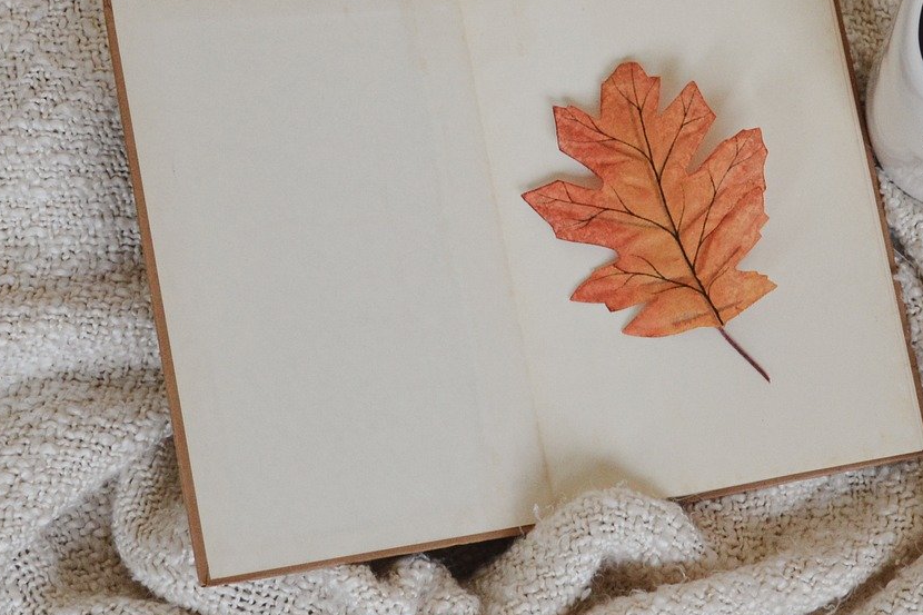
Quick question, how long is the orange oak leaf?
12.9 cm
The orange oak leaf — how wide is it in reality?
8.2 cm
Find the distance between the open book and the camera.
73.4 cm
